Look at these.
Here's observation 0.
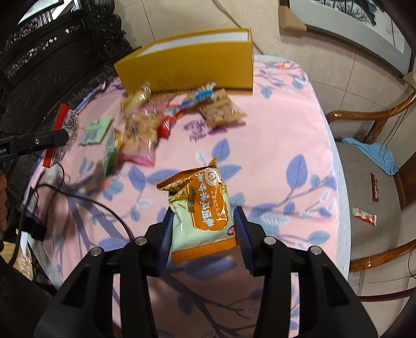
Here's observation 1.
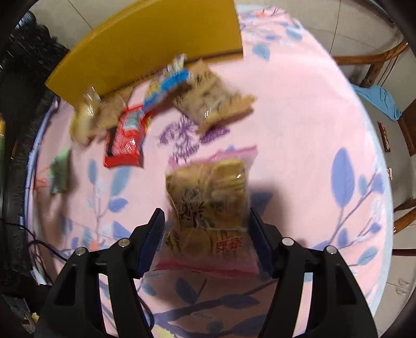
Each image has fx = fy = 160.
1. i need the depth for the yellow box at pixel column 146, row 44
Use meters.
0.144 metres
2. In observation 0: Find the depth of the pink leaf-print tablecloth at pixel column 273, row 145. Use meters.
0.222 metres
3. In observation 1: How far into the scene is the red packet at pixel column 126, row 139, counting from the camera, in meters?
0.159 metres
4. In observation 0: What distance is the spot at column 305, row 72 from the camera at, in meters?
0.441 metres
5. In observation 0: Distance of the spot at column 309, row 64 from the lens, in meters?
0.405 metres
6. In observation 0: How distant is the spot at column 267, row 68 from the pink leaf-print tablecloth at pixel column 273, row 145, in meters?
0.315 metres
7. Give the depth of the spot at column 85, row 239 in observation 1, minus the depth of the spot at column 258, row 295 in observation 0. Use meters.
0.044 metres
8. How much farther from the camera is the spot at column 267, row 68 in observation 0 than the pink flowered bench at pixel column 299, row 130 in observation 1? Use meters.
0.240 metres
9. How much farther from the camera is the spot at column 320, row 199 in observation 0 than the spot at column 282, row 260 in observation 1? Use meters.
0.099 metres
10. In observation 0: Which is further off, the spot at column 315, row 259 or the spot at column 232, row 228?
the spot at column 232, row 228
